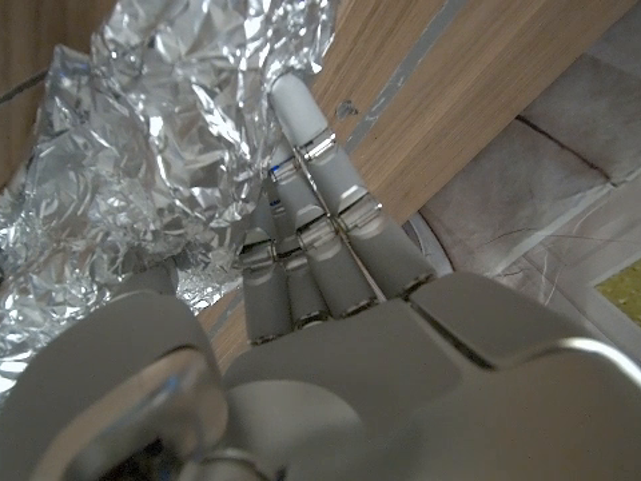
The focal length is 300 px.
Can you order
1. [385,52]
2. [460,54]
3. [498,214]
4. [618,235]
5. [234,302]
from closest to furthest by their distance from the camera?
[385,52]
[460,54]
[234,302]
[618,235]
[498,214]

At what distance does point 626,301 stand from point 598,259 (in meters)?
0.044

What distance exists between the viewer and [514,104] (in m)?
0.272

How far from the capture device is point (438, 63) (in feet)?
0.589

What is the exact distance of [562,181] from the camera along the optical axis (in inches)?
15.89

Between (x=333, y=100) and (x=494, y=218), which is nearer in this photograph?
(x=333, y=100)

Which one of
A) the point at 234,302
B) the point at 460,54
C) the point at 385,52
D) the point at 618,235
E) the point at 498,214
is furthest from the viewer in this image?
the point at 498,214

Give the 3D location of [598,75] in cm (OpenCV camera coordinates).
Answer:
(25.3, -14.0, 32.4)

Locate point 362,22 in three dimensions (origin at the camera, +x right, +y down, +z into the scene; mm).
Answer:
(16, -84, 131)

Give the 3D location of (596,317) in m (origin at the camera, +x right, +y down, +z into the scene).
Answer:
(0.304, 0.080, 0.385)

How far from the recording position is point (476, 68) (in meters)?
0.204

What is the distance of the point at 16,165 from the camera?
85mm

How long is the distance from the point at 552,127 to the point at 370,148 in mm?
269

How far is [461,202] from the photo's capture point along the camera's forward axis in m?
0.385

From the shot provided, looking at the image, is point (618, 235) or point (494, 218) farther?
point (494, 218)

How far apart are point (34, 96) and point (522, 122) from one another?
36.0 centimetres

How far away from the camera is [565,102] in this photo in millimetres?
326

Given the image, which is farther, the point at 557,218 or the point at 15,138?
the point at 557,218

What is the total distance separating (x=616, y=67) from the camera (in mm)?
332

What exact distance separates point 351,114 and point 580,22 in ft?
0.620

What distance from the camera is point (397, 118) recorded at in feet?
0.633

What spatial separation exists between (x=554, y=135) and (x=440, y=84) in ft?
0.880

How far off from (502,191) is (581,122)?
9.7 cm
